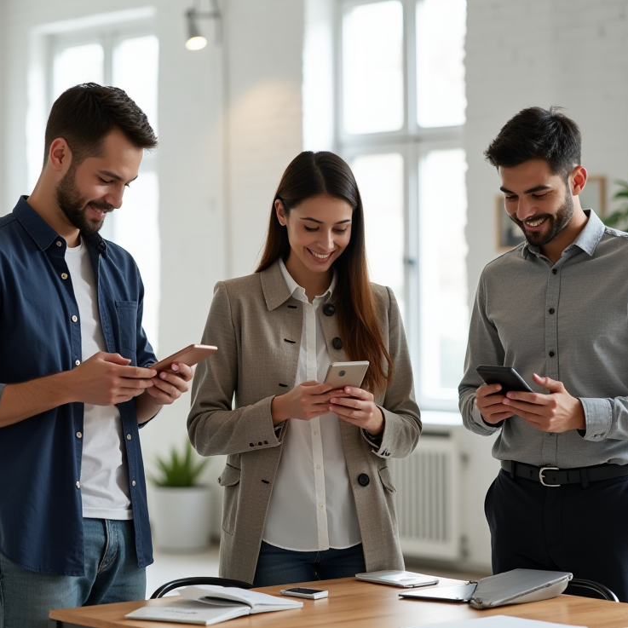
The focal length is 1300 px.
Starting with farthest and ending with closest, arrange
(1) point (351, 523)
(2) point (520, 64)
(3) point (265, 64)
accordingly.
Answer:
(3) point (265, 64)
(2) point (520, 64)
(1) point (351, 523)

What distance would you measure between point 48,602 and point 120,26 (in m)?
7.56

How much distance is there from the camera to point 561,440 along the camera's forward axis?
10.6 ft

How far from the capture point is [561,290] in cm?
334

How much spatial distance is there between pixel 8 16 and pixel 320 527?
25.7ft

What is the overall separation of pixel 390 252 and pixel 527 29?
1.79 m

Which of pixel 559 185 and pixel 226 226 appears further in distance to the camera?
pixel 226 226

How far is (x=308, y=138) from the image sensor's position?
320 inches

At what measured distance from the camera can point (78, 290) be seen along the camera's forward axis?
292cm

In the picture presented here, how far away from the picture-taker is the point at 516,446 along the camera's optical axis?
10.9ft

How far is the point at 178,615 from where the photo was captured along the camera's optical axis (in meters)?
2.57

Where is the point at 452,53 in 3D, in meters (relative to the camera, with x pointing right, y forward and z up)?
(0.84, 7.86, 1.58)

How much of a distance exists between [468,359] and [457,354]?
14.2 feet

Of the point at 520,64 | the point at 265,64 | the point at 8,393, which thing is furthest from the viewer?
the point at 265,64

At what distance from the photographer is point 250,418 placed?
3.08 metres

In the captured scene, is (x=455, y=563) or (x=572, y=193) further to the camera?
(x=455, y=563)

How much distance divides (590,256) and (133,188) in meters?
6.93

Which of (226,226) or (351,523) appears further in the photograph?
(226,226)

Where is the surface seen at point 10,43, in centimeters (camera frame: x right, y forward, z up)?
(-235, 1002, 209)

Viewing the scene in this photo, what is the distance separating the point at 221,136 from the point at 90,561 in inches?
237

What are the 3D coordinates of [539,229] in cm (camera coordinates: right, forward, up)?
(58, 335, 22)

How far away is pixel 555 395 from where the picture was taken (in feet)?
9.91

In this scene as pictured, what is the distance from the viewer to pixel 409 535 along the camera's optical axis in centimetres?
767
